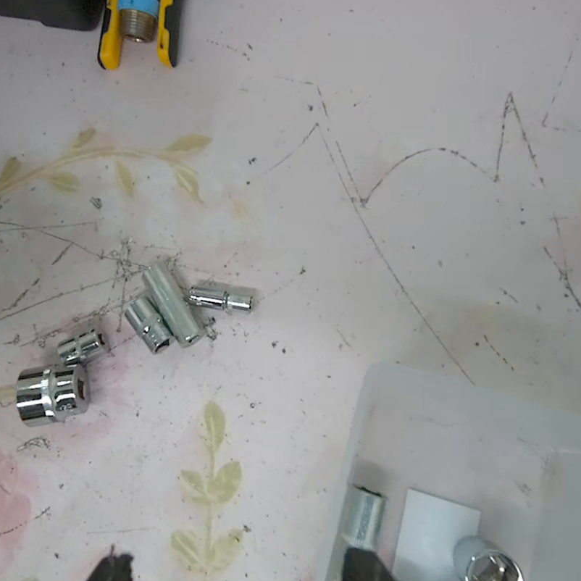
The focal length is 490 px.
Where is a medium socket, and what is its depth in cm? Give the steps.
Position in the image: (52, 388)
Opposite edges: (48, 367), (56, 421)
Apparent span = √((56 − 48)² + (421 − 367)²) = 55 px
True span ≈ 2.9 cm
Depth = focal length × true span ÷ apparent span = 490 × 2.9 ÷ 55 = 25.8 cm
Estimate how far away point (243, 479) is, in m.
0.272
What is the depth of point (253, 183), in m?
0.301
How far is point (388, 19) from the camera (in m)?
0.301
